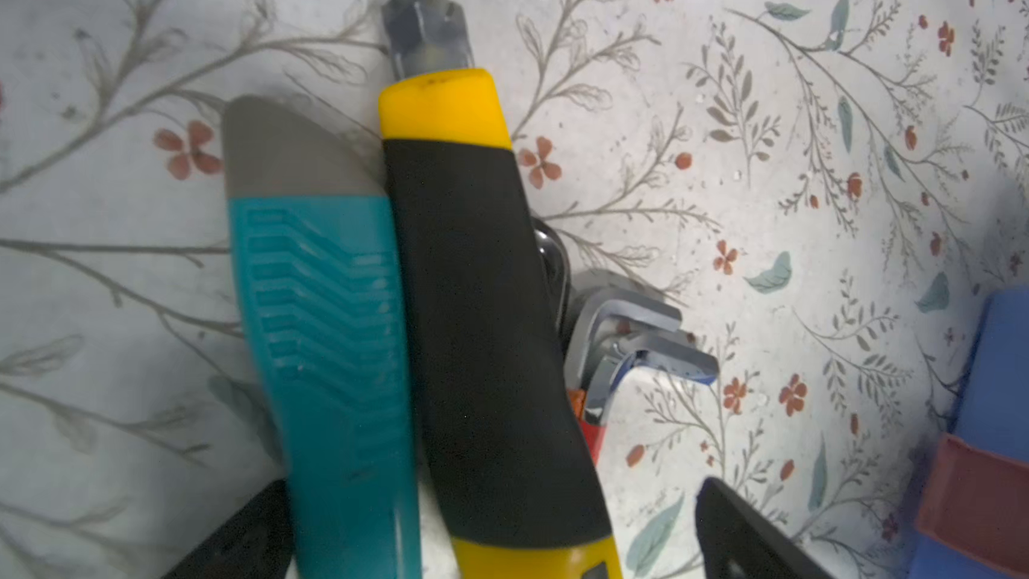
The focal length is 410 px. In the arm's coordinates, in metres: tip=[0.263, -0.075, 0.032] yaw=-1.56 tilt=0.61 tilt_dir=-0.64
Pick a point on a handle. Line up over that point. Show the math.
Handle: at (315, 253)
Going straight down, the gripper lands at: (491, 506)
Offset right in the image ~ -0.036 m
Offset up in the image ~ 0.054 m
Image right, in the arm's axes = (cos(yaw), sin(yaw)) = (cos(-1.56), sin(-1.56)) = (0.011, -1.000)
Image up, in the arm's axes = (-sin(yaw), cos(yaw)) = (1.000, 0.011)
Move = offset right * image right + offset up * image up = -0.036 * (0.011, -1.000) + 0.054 * (1.000, 0.011) = (0.054, 0.037) m
Goal = tip + move = (0.263, -0.075) + (0.054, 0.037) = (0.317, -0.038) m
Distance to move = sqrt(0.054**2 + 0.037**2) = 0.065 m
Already lined up (within 0.02 m)? 0.065 >= 0.02, so no
